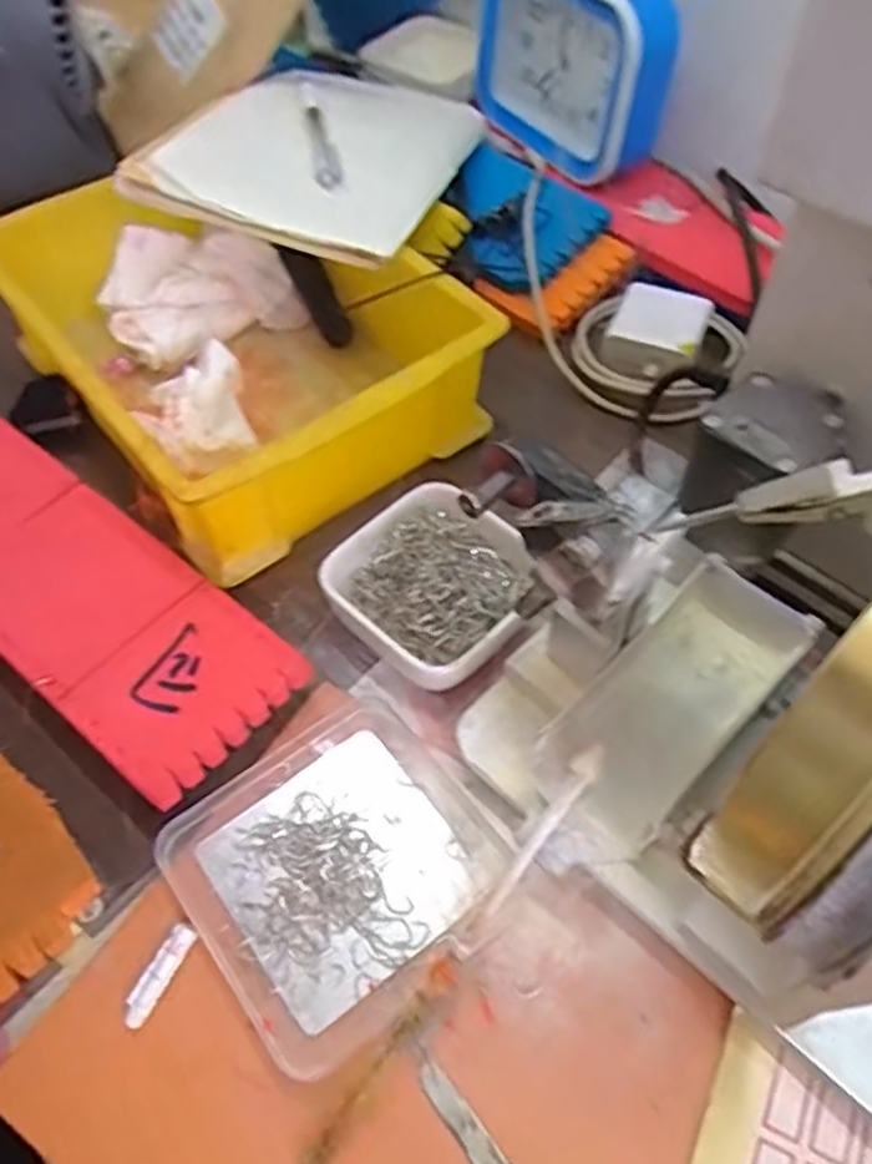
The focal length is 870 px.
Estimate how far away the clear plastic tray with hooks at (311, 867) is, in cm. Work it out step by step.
Endpoints: (224, 979), (477, 806)
Actual size ~ 11.5 cm
Size in pixels = sqrt((477 - 224)**2 + (979 - 806)**2) = 306 px
Distance = focal length * actual size / size in pixels = 870 * 11.5 / 306 = 32.7 cm
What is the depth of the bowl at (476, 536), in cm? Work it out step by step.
Endpoints: (368, 649), (500, 516)
Actual size ~ 8.3 cm
Size in pixels = sqrt((500 - 368)**2 + (649 - 516)**2) = 187 px
Distance = focal length * actual size / size in pixels = 870 * 8.3 / 187 = 38.6 cm
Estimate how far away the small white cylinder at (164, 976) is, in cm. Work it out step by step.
Endpoints: (189, 925), (125, 1026)
Actual size ~ 4.2 cm
Size in pixels = sqrt((189 - 125)**2 + (1026 - 925)**2) = 120 px
Distance = focal length * actual size / size in pixels = 870 * 4.2 / 120 = 30.4 cm
